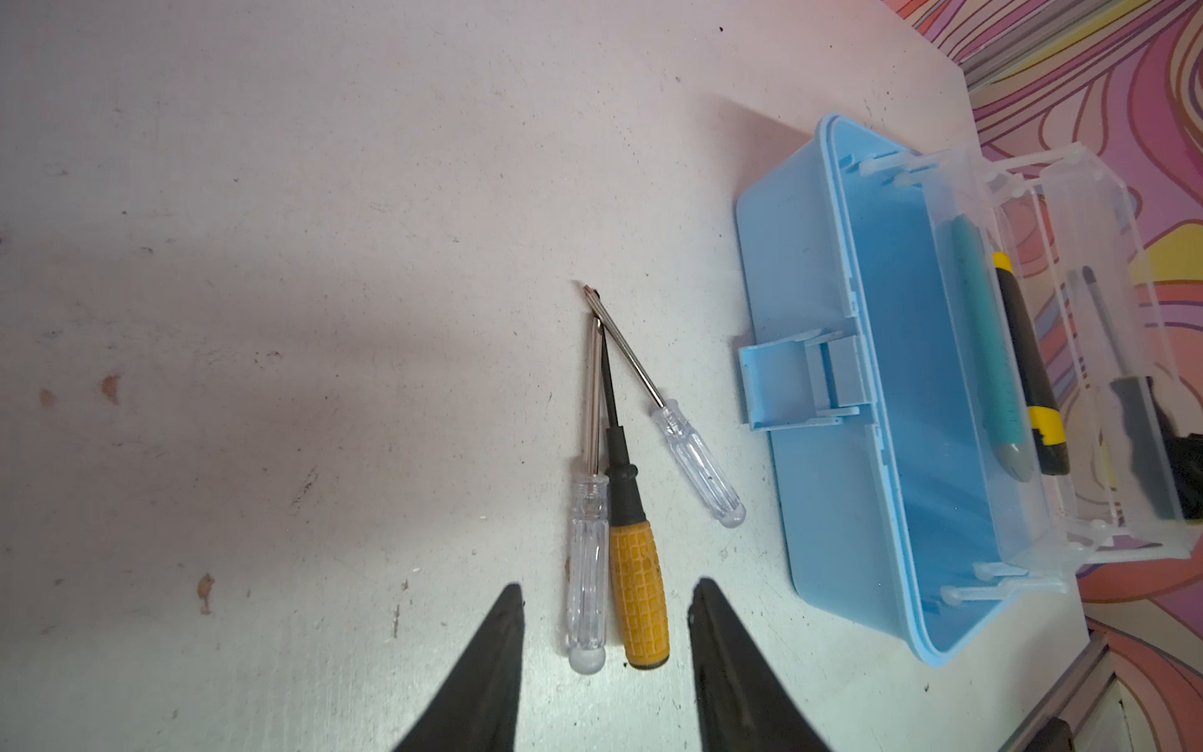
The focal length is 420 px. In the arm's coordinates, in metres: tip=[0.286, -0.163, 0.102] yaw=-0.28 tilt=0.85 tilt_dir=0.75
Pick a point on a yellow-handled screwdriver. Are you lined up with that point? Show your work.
Yellow-handled screwdriver: at (636, 575)
Going straight down, the gripper lands at: (485, 552)
Gap right in the image: about 0.060 m
Gap up in the image: about -0.011 m
Image right, in the arm's axes = (cos(yaw), sin(yaw)) = (cos(-0.28), sin(-0.28)) = (0.961, -0.276)
Image up, in the arm's axes = (-sin(yaw), cos(yaw)) = (0.276, 0.961)
Move = gap right * image right + gap up * image up = 0.060 * (0.961, -0.276) + (-0.011) * (0.276, 0.961) = (0.055, -0.027) m
Goal = tip + move = (0.286, -0.163) + (0.055, -0.027) = (0.341, -0.190) m
Length of the move = sqrt(0.055^2 + (-0.027)^2) = 0.061 m
Lined up (within 0.02 m)? 0.061 >= 0.02, so no
